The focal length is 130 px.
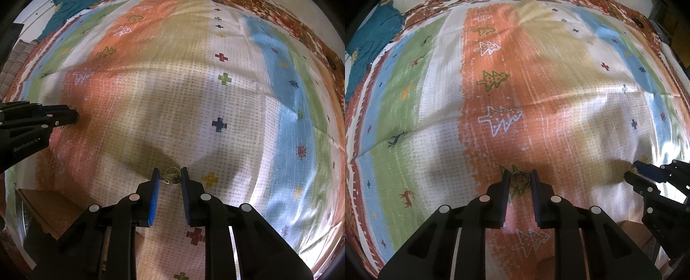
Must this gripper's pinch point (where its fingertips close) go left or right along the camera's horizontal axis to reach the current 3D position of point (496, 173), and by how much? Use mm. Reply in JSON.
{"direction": "left", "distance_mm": 23}

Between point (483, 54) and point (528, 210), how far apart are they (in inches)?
8.35

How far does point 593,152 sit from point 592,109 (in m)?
0.052

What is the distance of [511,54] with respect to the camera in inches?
6.40

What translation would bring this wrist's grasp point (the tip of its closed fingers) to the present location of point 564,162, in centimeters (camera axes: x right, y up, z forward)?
(4.7, 1.3, 0.2)

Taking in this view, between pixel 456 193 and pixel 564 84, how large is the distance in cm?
17.1

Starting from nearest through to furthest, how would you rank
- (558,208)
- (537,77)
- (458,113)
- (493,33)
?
(558,208), (458,113), (537,77), (493,33)

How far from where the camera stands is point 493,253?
0.319ft

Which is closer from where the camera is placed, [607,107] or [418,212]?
[418,212]

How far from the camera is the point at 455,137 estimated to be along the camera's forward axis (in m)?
0.120

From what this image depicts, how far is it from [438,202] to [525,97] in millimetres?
148

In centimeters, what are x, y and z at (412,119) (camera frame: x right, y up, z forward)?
(-14.0, 3.0, 13.0)

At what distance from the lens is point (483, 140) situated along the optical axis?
0.412 ft

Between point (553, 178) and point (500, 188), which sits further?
point (553, 178)

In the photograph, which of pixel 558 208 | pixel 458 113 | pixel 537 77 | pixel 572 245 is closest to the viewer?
pixel 572 245

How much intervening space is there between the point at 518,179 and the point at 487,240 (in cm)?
7.3

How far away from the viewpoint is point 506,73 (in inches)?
6.08

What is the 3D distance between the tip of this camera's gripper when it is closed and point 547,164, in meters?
0.031

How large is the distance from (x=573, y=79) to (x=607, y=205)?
0.542ft

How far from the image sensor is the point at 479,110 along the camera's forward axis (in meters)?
0.130

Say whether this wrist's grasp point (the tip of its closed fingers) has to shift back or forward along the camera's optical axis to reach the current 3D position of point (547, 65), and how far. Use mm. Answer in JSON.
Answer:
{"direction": "forward", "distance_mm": 25}

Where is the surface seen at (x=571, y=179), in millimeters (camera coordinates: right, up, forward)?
(54, -40, 128)

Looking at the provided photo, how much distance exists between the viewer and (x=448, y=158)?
4.68 inches

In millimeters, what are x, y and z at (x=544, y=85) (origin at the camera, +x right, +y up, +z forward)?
(29, 68, 146)

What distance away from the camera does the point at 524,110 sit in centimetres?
13.1

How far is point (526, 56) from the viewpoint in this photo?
0.161 meters

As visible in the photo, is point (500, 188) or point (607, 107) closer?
point (500, 188)
